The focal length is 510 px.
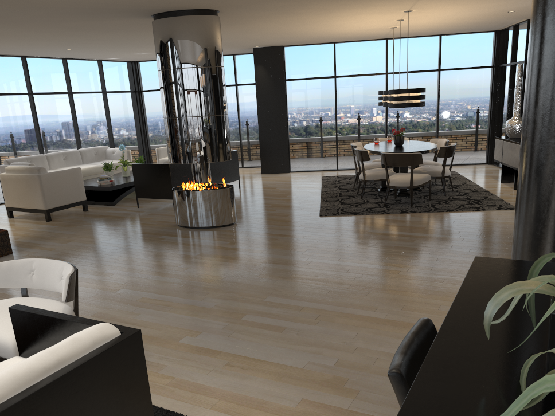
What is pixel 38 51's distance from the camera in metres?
9.65

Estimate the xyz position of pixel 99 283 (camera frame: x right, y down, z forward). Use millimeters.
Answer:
(-1756, 749, 4950)

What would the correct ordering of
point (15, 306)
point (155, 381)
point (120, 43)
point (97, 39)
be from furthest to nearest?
point (120, 43) > point (97, 39) > point (155, 381) > point (15, 306)

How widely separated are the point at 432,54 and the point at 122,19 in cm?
682

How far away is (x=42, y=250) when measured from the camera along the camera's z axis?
6.31 meters

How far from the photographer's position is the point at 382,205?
7.68 m

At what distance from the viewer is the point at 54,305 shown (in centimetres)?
327

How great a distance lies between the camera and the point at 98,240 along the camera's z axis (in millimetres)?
6658

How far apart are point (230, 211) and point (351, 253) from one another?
2.15 m

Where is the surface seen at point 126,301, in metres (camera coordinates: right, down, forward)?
(-1.34, 0.83, 4.45)

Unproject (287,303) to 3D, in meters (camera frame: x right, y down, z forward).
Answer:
(0.08, 0.80, 4.17)

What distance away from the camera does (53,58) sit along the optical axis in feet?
35.9

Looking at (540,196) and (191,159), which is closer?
(540,196)

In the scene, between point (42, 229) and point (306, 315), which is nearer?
point (306, 315)

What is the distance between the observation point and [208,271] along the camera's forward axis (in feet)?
16.8

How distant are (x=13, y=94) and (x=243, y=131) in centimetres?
518

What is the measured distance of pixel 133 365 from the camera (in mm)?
2052

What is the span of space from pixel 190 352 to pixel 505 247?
3636 mm

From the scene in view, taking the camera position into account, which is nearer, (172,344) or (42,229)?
(172,344)

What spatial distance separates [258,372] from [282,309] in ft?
3.27

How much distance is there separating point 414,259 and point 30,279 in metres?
3.51

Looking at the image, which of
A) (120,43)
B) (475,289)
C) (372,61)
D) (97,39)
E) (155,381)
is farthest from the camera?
(372,61)

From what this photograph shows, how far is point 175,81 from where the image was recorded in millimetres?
6582
